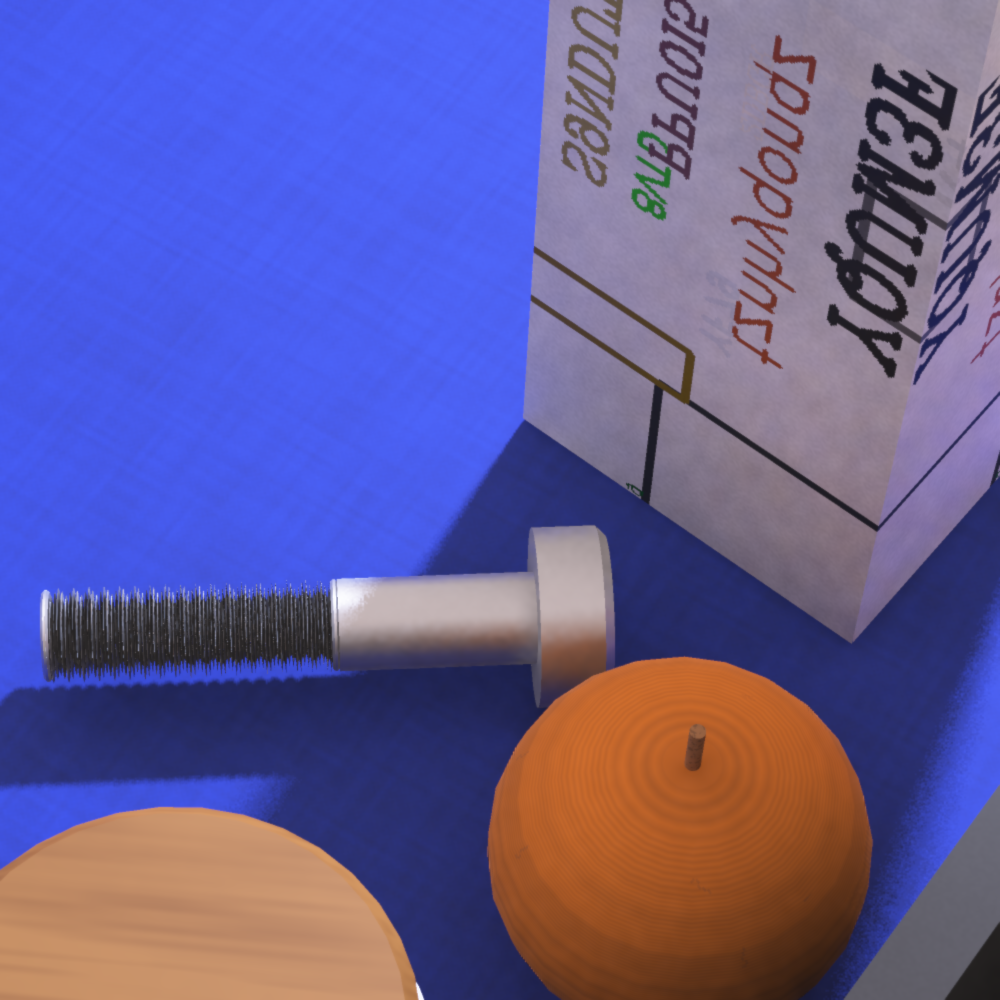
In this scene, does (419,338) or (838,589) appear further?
(419,338)

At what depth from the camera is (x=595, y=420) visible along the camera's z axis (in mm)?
608

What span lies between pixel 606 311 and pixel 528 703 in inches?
2.71

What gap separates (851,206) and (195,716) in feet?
0.500

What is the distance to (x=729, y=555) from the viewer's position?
609 mm

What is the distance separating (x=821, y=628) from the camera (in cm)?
60.4

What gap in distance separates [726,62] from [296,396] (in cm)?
14.4

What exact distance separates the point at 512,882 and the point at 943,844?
8.6cm

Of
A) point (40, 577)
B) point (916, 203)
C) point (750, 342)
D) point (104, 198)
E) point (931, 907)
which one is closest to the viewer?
point (931, 907)

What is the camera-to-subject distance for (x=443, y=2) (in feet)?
2.225

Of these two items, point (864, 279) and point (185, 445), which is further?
point (185, 445)

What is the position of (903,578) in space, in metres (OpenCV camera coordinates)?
(0.070, 0.014, 0.606)

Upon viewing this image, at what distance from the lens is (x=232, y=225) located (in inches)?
25.49

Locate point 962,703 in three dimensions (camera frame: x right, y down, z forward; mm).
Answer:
(79, 35, 597)

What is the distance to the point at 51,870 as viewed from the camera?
18.33 inches

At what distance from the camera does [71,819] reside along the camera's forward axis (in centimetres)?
58.0

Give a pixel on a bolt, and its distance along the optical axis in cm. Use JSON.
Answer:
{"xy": [364, 622], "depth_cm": 57.6}

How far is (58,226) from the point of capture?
25.44 inches
